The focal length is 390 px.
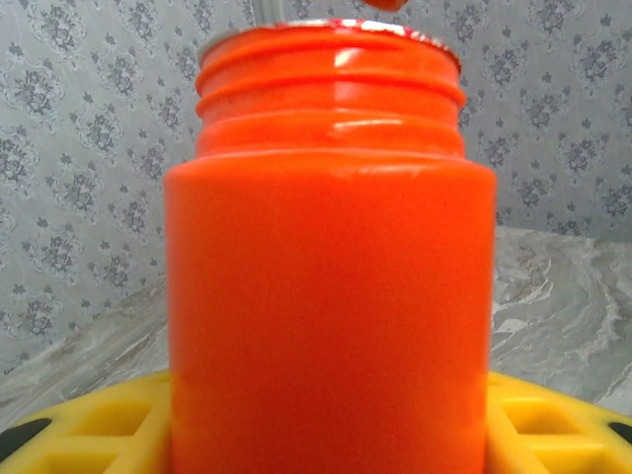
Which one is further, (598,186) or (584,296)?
(598,186)

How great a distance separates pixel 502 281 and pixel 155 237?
1.709 feet

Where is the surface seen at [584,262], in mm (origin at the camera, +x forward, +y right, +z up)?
(503, 345, -32)

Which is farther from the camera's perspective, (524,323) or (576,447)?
(524,323)

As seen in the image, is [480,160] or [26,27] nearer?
[26,27]

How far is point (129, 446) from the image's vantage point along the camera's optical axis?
0.184ft

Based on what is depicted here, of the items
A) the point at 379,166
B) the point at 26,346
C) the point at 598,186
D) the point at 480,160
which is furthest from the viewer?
the point at 480,160

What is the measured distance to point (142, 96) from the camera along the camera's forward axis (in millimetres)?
579

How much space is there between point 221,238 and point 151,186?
0.62 meters

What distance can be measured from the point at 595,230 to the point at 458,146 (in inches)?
26.63

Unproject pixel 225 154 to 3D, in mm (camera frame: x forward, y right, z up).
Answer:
(56, -14, 12)

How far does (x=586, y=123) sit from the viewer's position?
0.55m

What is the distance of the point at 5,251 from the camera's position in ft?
1.52

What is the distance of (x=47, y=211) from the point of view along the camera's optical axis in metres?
0.50

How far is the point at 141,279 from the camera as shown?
2.027 feet

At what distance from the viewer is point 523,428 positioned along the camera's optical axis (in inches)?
2.72

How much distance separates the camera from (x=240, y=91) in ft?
0.19

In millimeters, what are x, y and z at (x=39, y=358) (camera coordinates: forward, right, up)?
(481, -354, -152)

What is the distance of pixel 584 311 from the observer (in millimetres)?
426

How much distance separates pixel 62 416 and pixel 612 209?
709 mm

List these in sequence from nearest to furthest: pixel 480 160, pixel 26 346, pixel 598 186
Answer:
pixel 26 346 < pixel 598 186 < pixel 480 160

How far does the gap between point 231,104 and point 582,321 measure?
0.47 meters

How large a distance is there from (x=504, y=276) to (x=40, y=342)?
24.23 inches
